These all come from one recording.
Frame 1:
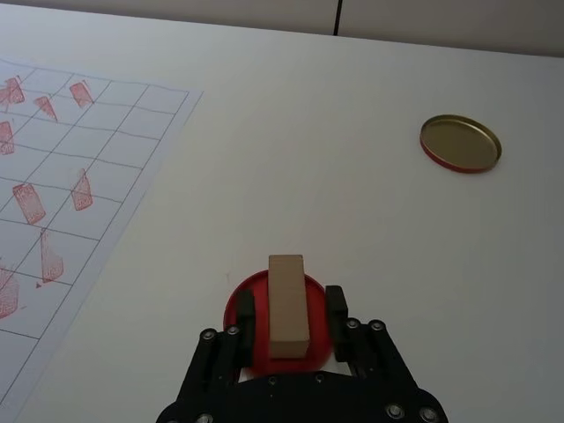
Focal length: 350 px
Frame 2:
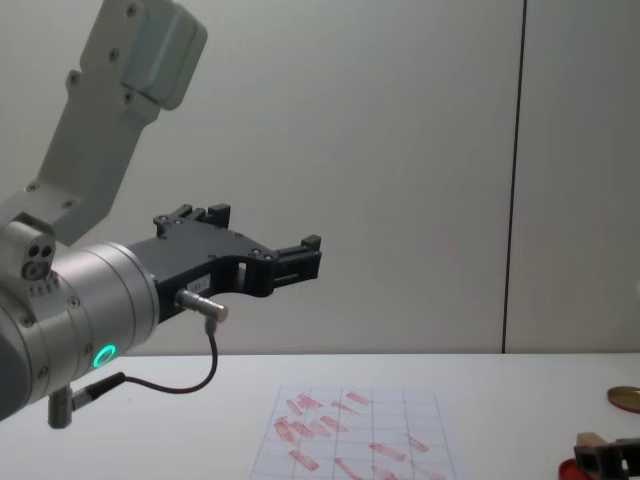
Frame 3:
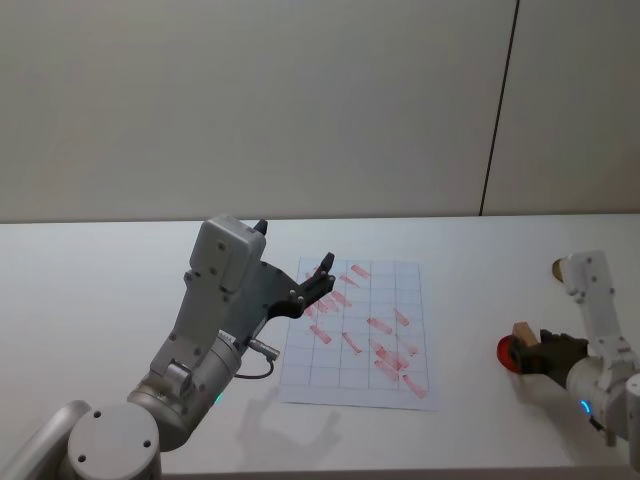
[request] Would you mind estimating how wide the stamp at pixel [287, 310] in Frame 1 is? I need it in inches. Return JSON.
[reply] {"estimate_in": 0.7}
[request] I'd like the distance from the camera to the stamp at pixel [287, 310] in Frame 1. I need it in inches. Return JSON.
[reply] {"estimate_in": 6.3}
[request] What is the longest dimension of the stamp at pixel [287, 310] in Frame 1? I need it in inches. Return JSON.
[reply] {"estimate_in": 1.9}
